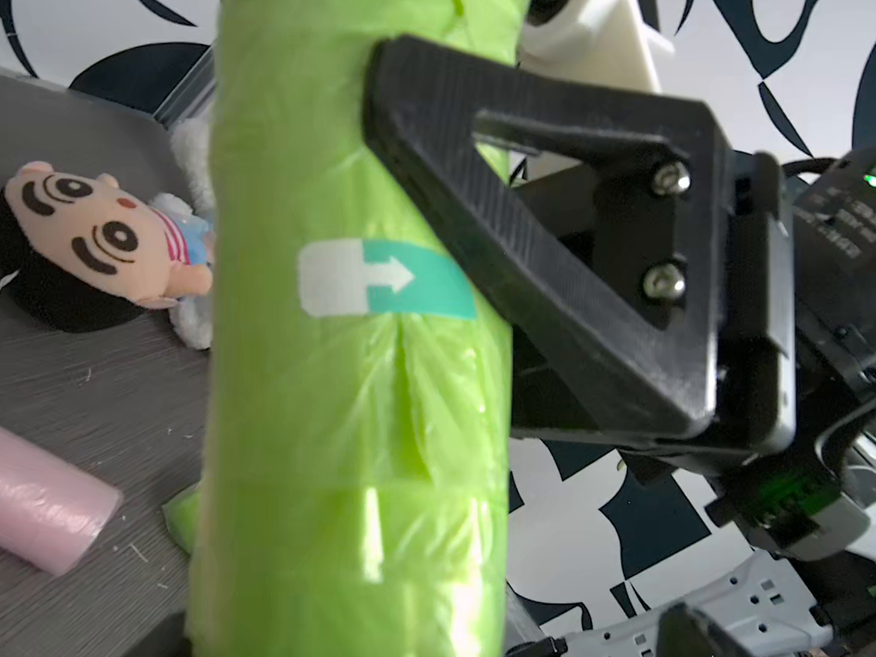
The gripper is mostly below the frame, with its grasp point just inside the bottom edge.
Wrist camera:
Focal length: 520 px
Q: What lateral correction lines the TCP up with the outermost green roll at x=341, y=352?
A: Left 1.2 cm
